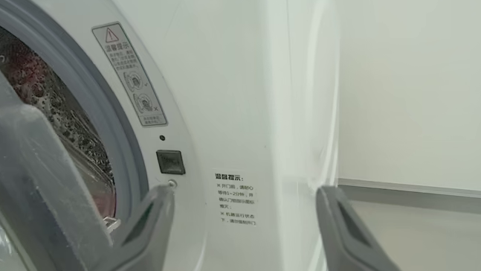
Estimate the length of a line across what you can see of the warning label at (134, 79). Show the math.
True size ≈ 7.3 cm
Edges: (105, 25), (158, 125)
Size in the image = sqrt((158 - 105)^2 + (125 - 25)^2) = 113 px
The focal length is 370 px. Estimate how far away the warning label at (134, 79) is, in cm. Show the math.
Distance from the camera = focal length * true size / size in the image = 370 * 7.3 / 113 = 23.9 cm
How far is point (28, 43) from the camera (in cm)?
26.0
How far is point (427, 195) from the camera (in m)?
0.868
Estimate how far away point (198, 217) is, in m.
0.293
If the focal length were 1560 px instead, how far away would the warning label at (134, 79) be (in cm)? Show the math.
Distance from the camera = focal length * true size / size in the image = 1560 * 7.3 / 113 = 100.8 cm
